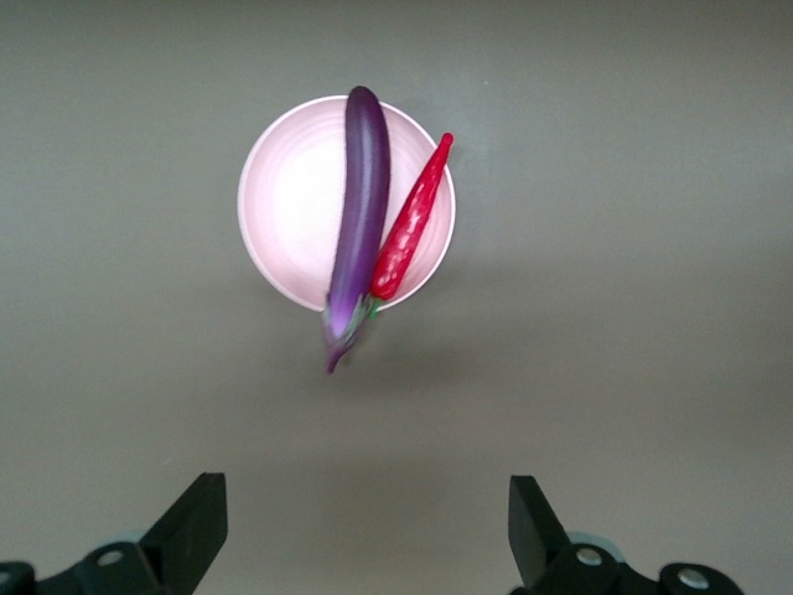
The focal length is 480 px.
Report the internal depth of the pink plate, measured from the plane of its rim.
2.4 cm

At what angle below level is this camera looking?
80 deg

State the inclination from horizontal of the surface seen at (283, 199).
8 deg

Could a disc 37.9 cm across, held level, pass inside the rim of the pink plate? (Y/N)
N

